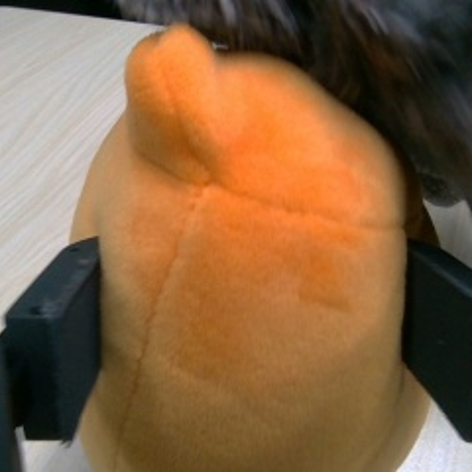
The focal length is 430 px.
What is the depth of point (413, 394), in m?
0.10
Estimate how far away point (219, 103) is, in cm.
7.3
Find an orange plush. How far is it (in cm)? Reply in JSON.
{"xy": [248, 207], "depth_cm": 7.3}
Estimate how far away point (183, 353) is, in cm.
7.5
